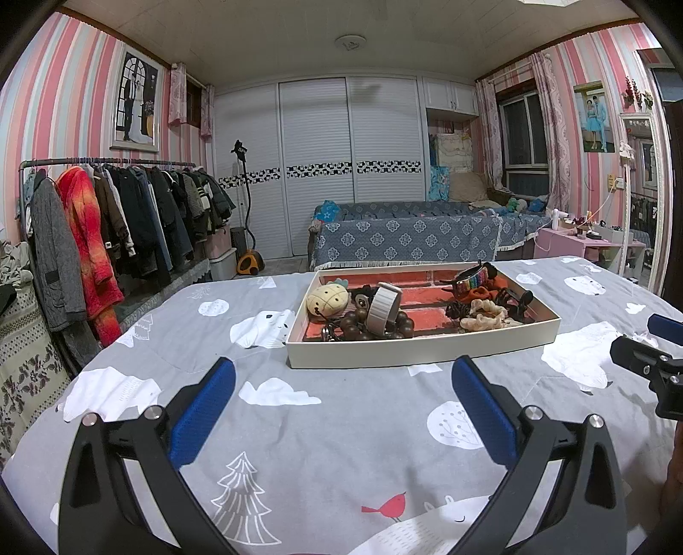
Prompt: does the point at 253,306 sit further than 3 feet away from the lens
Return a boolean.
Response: False

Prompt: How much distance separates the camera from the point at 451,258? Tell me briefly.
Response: Close to 5.4 feet.

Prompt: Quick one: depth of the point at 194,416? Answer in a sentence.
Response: The point at 194,416 sits about 0.2 feet away.

